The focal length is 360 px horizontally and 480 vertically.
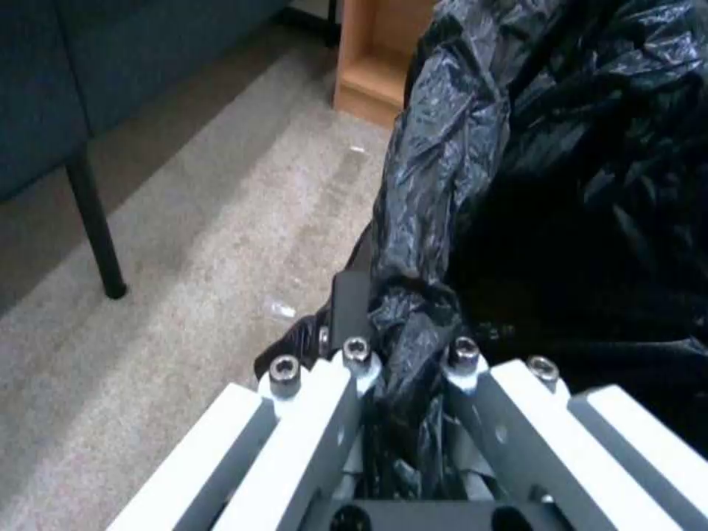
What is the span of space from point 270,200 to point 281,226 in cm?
6.1

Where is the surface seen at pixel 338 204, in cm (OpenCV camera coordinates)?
(-2.8, -8.9, 71.9)

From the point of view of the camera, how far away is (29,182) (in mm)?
348

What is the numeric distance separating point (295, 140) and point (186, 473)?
0.81m

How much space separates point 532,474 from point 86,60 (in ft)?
1.53

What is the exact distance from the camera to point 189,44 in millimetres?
515

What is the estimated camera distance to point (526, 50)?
15.3 centimetres

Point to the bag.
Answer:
[553, 185]

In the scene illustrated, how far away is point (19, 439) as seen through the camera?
0.40 meters

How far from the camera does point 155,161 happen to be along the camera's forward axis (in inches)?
27.97

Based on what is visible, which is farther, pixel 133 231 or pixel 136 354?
pixel 133 231

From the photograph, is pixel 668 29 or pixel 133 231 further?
pixel 133 231

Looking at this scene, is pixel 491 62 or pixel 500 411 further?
pixel 491 62

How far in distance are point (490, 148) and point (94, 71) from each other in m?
0.42

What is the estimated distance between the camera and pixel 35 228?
0.57 meters

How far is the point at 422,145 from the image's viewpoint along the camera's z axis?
0.421 feet

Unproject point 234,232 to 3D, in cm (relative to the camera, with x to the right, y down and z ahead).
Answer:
(-20.4, -4.2, 63.1)

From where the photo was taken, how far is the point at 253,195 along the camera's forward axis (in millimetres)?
696
